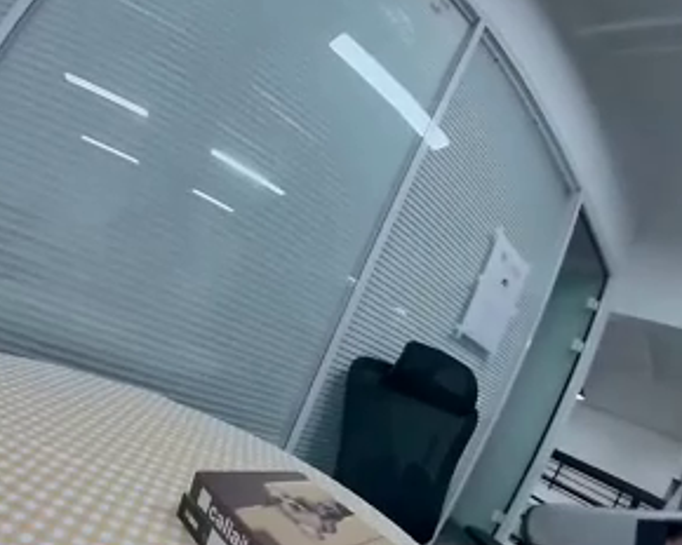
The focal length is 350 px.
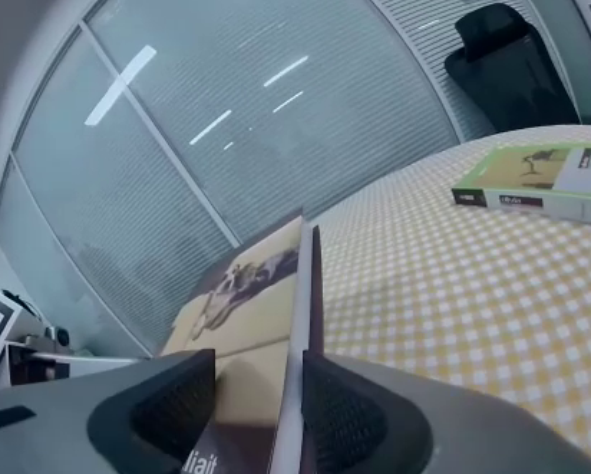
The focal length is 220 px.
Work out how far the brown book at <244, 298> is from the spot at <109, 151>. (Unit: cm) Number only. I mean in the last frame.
119.7

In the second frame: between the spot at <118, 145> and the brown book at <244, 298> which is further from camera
spot at <118, 145>

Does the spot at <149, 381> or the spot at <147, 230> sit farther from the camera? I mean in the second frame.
spot at <147, 230>

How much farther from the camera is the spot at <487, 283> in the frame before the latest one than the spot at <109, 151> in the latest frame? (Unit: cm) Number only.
64.4

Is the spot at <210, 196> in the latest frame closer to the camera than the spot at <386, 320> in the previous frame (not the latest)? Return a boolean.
True

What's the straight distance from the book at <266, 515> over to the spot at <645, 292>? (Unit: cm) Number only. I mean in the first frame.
300.2

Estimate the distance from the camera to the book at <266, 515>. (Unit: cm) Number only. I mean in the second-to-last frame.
27.4

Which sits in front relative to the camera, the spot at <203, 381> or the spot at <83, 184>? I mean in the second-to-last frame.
spot at <83, 184>

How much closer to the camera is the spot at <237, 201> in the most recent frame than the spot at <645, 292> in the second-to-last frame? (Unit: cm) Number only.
130.0

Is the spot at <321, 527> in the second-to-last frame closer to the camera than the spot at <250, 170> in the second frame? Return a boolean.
True

